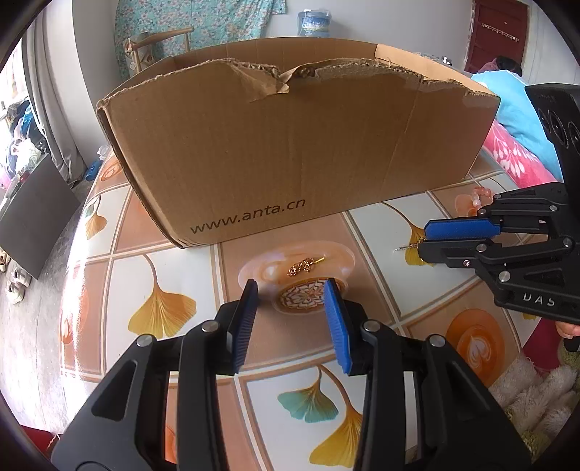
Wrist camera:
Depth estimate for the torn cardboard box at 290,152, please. 108 millimetres
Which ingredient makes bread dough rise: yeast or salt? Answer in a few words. Yeast
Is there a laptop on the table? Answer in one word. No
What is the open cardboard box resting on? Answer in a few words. A table with a leaf-patterned top
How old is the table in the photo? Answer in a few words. Can't tell from the photo
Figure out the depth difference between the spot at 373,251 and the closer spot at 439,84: 54 millimetres
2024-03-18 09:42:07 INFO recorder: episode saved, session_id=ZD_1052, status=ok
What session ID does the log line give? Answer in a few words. ZD_1052
